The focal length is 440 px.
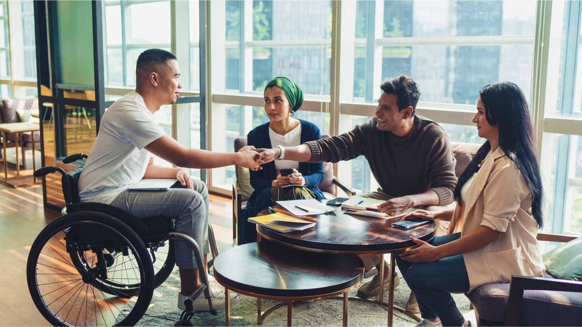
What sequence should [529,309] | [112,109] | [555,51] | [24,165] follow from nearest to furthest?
[529,309]
[112,109]
[555,51]
[24,165]

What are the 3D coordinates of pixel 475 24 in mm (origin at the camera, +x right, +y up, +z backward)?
(1259, 951, -3027)

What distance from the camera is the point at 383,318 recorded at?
2.24 m

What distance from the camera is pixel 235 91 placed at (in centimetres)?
466

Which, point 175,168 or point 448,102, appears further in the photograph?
point 448,102

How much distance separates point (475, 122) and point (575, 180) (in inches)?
55.4

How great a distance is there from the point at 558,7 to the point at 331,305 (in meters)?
2.17

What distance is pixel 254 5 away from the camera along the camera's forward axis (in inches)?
173

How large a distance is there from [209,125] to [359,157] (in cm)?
174

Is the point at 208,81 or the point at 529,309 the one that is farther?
the point at 208,81

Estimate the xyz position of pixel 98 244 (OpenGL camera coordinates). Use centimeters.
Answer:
(-84, -35, -193)

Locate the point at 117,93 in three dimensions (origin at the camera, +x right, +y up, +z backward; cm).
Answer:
(-142, 57, -361)

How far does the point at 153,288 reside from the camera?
188 centimetres

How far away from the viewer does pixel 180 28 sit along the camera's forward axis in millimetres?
4164

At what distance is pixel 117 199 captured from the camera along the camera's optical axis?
6.70ft

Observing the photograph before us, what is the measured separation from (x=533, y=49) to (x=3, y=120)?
6.59 m

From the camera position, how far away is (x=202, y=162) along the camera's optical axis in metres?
2.12

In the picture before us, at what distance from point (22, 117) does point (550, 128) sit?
21.2 feet

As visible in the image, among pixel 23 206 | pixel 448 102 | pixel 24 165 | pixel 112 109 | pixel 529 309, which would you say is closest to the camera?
pixel 529 309

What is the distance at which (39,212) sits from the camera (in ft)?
13.4

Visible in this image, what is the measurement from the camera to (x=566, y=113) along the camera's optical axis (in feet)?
8.85

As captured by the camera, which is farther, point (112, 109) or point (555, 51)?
point (555, 51)

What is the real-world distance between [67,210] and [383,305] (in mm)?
1658
